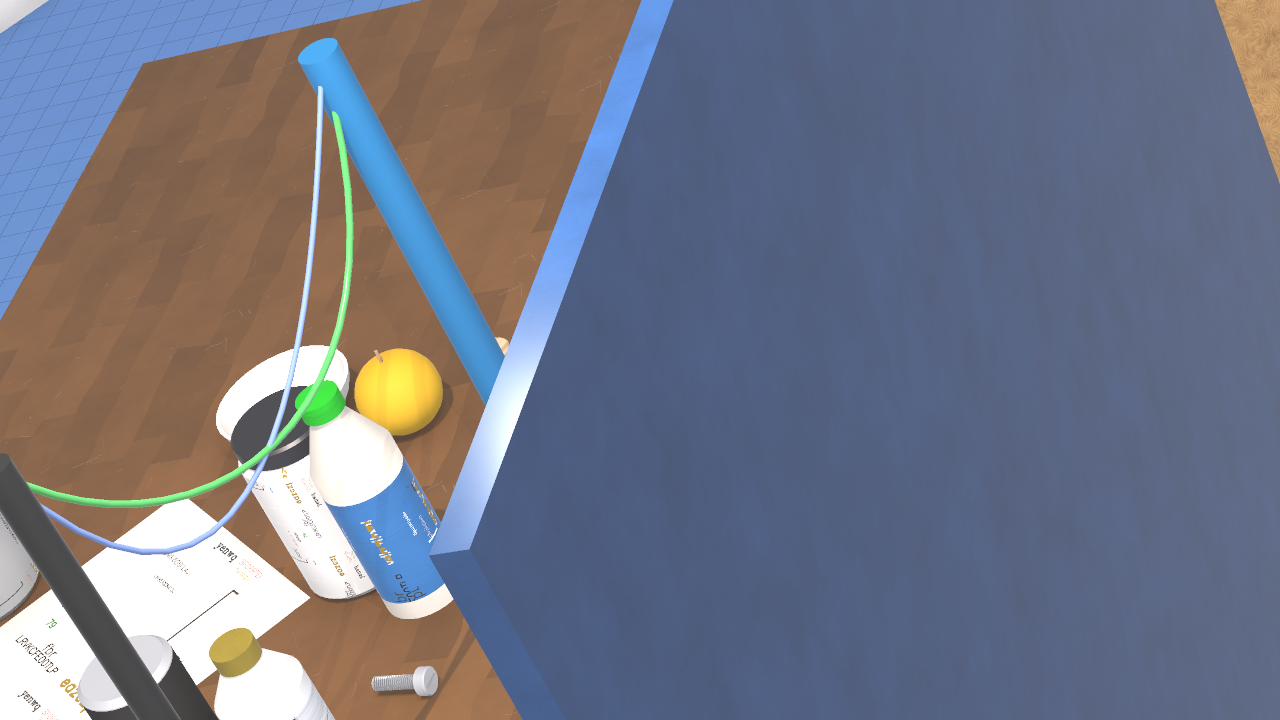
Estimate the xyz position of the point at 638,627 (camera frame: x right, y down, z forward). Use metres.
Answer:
(-0.001, 0.126, 1.625)

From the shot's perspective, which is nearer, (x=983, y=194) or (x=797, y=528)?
(x=797, y=528)

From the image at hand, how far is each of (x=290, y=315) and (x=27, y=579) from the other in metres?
0.31

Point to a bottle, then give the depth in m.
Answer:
(375, 503), 2.244 m

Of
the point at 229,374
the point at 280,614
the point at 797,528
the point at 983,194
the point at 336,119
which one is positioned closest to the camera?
the point at 797,528

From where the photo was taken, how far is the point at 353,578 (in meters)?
2.33

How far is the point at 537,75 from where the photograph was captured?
2.81m

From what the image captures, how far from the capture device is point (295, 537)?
7.590 feet

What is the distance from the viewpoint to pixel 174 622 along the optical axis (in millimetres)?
2407

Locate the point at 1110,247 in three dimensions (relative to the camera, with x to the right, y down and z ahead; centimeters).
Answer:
(33.1, -7.9, 243.7)

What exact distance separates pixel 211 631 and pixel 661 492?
0.78 m

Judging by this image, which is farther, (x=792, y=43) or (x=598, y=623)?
(x=792, y=43)

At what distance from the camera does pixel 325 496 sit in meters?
2.25

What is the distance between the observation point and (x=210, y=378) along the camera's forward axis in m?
2.64

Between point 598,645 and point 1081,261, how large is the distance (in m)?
0.87

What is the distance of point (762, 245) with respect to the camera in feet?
6.04

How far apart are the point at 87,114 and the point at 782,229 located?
9.344 ft

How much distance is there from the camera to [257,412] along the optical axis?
231.5 centimetres
